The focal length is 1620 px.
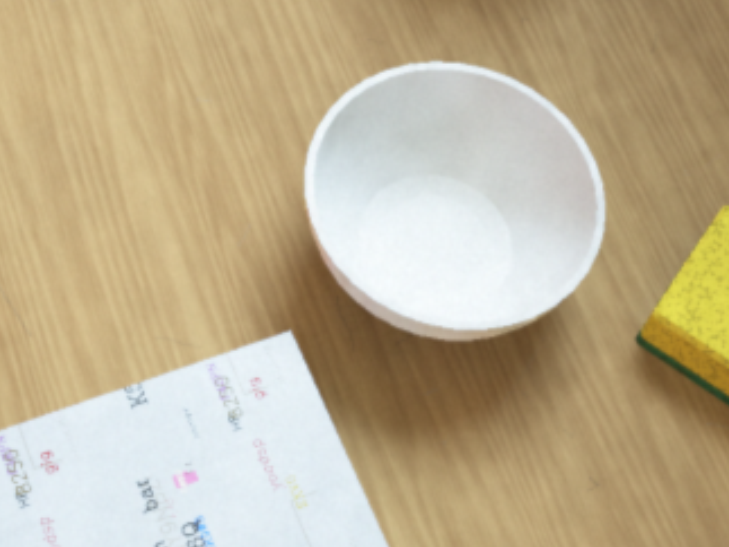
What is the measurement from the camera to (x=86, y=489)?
580mm

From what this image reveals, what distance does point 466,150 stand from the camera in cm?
67.8

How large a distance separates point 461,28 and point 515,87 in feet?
0.262

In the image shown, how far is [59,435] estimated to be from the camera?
1.929ft

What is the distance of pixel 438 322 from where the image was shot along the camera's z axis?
0.600 metres

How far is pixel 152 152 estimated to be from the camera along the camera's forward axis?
0.671 metres

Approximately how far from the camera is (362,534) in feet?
1.930

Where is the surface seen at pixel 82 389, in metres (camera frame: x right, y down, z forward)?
(-0.107, 0.044, 0.619)

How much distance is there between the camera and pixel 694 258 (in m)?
0.655

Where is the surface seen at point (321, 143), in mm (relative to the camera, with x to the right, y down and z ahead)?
(-17, -51, 631)

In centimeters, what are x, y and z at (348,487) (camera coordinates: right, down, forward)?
(-0.6, 7.8, 59.6)

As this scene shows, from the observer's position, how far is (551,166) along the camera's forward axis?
2.175ft

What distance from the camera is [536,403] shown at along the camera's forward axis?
646mm
